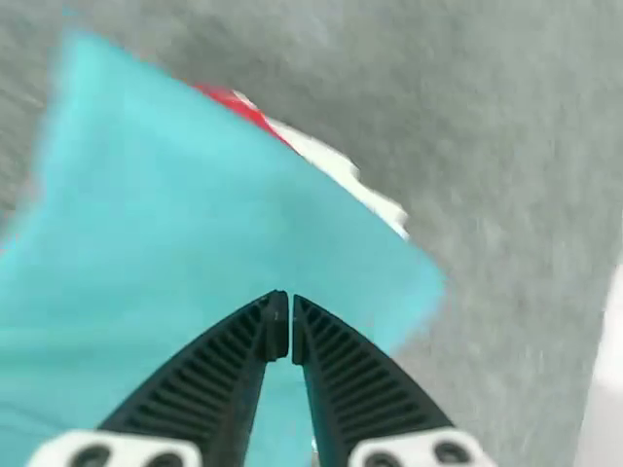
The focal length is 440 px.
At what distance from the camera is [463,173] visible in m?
0.274

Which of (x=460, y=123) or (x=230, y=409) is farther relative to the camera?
(x=460, y=123)

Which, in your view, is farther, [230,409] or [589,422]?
[589,422]

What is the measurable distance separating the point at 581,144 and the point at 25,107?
1.075ft

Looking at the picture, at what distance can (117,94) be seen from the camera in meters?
0.194

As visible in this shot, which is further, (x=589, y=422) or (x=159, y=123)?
(x=589, y=422)

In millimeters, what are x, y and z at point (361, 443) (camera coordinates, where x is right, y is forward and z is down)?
(7, 79, 38)

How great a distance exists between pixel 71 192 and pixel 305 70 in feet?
0.418

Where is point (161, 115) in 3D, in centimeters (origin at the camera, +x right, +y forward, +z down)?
(-7.1, 19.7, -5.3)

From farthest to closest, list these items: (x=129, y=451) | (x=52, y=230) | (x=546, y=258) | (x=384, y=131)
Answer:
(x=546, y=258)
(x=384, y=131)
(x=52, y=230)
(x=129, y=451)

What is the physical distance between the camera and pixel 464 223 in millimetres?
280

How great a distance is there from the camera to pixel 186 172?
0.203 meters

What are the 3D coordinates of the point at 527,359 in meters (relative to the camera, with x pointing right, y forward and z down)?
(0.148, 0.316, 0.090)

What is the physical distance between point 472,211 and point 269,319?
20.0 cm

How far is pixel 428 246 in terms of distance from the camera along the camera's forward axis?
274mm

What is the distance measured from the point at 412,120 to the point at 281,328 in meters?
0.175

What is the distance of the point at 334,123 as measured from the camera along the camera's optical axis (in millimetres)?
241

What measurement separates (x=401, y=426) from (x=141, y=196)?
0.526 feet

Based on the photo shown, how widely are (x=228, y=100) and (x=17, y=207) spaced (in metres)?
0.107

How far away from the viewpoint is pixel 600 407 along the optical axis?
0.350 meters

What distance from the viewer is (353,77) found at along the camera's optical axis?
240 millimetres

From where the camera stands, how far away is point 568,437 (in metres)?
0.344

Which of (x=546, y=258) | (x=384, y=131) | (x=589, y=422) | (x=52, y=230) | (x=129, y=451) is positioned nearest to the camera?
(x=129, y=451)
